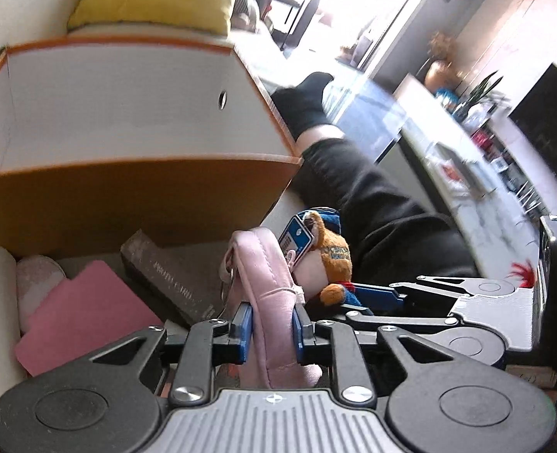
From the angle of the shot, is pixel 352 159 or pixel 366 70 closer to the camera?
pixel 352 159

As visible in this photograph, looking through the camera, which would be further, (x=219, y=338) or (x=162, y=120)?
(x=162, y=120)

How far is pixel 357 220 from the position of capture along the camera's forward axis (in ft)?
0.986

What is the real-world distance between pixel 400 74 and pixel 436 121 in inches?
28.51

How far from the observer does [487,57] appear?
164.4 centimetres

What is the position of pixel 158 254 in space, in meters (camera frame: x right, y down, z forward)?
(-0.082, 0.019, 0.186)

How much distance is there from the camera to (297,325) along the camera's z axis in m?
0.105

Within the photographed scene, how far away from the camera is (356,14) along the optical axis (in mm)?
2316

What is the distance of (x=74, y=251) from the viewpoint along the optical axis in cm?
19.1

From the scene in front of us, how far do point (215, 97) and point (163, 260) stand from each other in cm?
22.2

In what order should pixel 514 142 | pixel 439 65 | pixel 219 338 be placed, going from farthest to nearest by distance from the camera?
1. pixel 439 65
2. pixel 514 142
3. pixel 219 338

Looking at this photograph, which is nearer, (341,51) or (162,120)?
(162,120)

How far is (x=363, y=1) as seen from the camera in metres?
2.187

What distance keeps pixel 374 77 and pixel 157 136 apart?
108.48 inches

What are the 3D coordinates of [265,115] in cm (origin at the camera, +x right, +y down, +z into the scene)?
(-1.2, -10.5, 26.1)

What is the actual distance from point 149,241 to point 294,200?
0.711ft

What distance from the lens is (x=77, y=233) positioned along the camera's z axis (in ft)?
0.577

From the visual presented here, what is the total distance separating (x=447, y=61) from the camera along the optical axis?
195.6 cm

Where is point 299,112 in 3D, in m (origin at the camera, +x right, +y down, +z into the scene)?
(0.036, -0.193, 0.463)

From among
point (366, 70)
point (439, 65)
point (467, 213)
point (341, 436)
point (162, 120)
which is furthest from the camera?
point (366, 70)

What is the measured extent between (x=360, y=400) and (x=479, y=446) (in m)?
0.031

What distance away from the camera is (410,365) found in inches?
2.62

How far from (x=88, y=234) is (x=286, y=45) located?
8.042 feet
